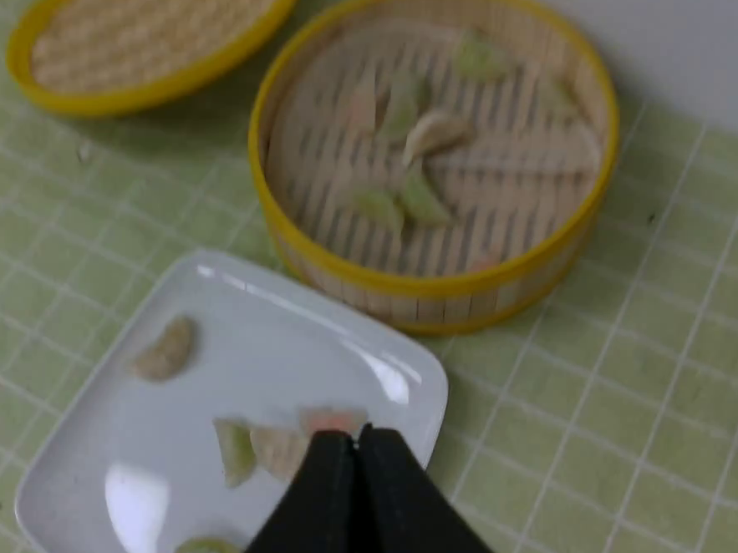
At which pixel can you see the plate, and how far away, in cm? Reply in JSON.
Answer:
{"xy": [154, 443], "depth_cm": 53.2}

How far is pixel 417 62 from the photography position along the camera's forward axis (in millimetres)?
646

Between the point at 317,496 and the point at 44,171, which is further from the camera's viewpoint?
the point at 44,171

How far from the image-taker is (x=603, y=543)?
19.09 inches

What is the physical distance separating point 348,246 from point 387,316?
61mm

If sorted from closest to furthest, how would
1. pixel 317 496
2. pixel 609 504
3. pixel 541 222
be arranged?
pixel 317 496, pixel 609 504, pixel 541 222

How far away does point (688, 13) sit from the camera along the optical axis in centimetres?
54.3

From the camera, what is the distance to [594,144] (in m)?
0.568

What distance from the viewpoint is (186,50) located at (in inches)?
28.03

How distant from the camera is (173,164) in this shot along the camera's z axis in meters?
0.670

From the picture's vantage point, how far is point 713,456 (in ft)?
1.676

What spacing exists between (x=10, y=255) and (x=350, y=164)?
0.299 metres

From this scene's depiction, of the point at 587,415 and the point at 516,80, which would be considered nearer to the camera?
the point at 587,415

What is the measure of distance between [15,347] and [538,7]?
1.596 ft

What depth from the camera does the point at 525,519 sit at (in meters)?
0.495

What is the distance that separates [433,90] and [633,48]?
0.155 m

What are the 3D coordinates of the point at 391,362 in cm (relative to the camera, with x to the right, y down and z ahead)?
(1.6, 6.1, 53.8)

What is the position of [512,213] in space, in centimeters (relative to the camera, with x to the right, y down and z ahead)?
(10.7, -4.7, 57.4)
